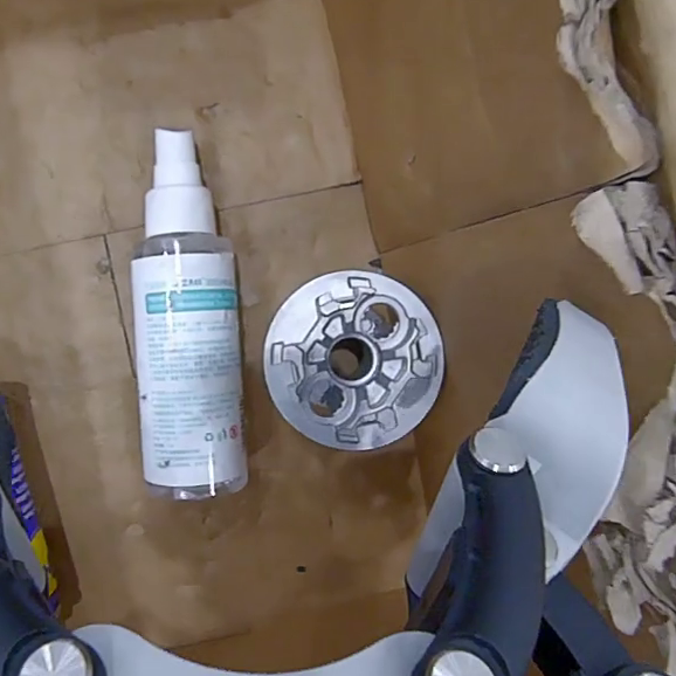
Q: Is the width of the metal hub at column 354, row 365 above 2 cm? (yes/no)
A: Yes
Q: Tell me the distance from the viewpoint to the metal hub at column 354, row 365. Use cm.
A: 18.6 cm
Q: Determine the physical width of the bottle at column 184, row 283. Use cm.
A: 3.7 cm
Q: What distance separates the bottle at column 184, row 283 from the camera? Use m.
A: 0.198 m
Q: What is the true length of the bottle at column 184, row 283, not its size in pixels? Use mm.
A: 134 mm
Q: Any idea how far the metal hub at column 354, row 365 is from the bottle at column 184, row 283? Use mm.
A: 65 mm
